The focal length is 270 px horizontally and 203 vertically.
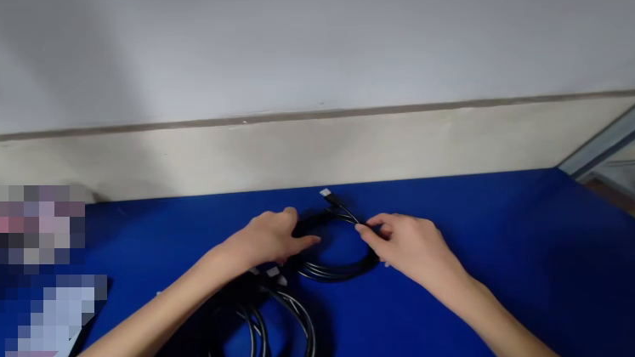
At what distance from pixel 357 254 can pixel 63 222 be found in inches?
17.26

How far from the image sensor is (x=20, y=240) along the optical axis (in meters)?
0.318

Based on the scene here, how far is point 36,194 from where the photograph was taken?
32.4 centimetres

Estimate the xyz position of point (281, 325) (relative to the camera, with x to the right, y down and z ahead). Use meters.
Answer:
(-0.043, 0.225, 0.310)

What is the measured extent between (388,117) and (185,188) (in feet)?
1.163

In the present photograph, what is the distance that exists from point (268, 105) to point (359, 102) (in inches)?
4.93

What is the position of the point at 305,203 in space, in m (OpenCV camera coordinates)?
(-0.022, 0.054, 0.438)

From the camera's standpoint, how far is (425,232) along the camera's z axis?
0.336 m

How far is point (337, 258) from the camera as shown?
1.308 feet

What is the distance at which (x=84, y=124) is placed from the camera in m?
0.315

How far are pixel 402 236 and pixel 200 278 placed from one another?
0.765 feet

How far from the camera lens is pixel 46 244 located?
33.3cm

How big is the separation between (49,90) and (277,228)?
34.6 centimetres

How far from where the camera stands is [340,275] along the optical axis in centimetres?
36.9

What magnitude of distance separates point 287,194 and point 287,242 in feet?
0.536

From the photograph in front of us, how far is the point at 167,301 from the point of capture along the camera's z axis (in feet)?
0.704

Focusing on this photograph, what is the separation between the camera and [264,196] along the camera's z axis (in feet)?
1.480

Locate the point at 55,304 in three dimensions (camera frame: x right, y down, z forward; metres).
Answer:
(-0.352, 0.227, 0.313)
